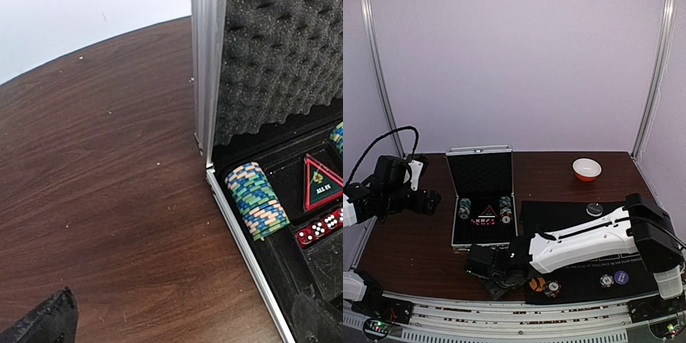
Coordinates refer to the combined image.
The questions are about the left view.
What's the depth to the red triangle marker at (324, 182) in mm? 260 mm
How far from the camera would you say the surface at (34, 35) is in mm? 402 mm
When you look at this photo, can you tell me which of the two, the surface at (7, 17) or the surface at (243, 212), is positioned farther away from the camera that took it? the surface at (7, 17)
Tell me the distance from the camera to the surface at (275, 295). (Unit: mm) 201 mm
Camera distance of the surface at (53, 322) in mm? 76 mm
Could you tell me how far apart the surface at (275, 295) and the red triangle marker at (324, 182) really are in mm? 137 mm
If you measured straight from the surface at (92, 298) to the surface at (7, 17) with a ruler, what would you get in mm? 459 mm
